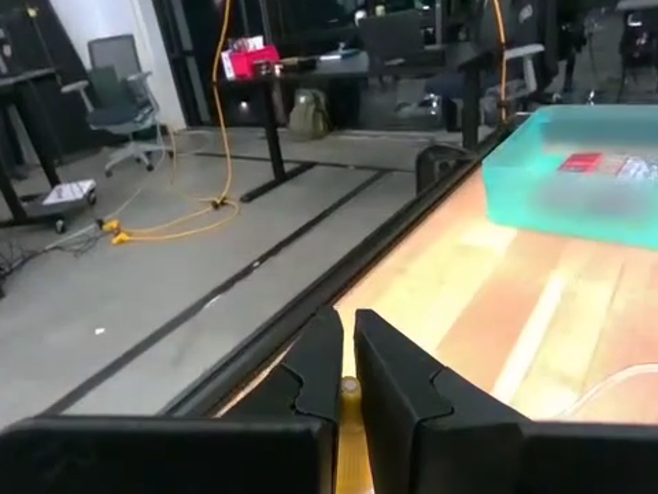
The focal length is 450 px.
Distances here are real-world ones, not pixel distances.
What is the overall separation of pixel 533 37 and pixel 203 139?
3.096 meters

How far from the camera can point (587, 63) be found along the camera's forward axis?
315.8 centimetres

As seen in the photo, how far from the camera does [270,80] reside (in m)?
2.393

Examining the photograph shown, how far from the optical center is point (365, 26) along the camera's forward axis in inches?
87.06

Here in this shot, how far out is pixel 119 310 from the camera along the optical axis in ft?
6.416

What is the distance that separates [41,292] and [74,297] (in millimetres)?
224

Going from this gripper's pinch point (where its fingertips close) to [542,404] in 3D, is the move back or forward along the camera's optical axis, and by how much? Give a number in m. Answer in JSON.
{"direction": "forward", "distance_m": 0.171}

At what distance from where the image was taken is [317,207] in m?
2.699

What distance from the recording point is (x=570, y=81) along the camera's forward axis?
3.230 metres

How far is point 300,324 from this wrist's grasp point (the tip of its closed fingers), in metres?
0.261

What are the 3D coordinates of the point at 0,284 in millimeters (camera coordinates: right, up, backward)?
(-1793, -206, -2291)

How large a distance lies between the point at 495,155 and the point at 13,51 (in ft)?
11.064

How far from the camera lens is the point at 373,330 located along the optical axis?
0.091 m

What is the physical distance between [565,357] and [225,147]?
4.100m

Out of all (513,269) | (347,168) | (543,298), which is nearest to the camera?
(543,298)

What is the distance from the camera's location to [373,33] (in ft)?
7.212

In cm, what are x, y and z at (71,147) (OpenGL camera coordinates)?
(-234.9, 90.8, -389.7)

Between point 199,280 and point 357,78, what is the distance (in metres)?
1.236

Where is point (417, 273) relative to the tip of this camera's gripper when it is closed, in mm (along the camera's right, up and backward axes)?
(79, -5, -316)

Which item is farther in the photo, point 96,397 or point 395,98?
point 395,98

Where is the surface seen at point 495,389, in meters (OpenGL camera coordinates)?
(0.108, -0.093, -0.295)

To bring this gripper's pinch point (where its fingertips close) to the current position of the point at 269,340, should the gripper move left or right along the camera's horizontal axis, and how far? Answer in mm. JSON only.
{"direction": "left", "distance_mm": 50}

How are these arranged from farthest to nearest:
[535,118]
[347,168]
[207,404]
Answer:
1. [347,168]
2. [535,118]
3. [207,404]

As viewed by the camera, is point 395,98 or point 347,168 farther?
point 395,98

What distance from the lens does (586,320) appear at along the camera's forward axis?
343 millimetres

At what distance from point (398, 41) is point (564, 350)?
2.111 m

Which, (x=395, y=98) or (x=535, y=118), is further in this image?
(x=395, y=98)
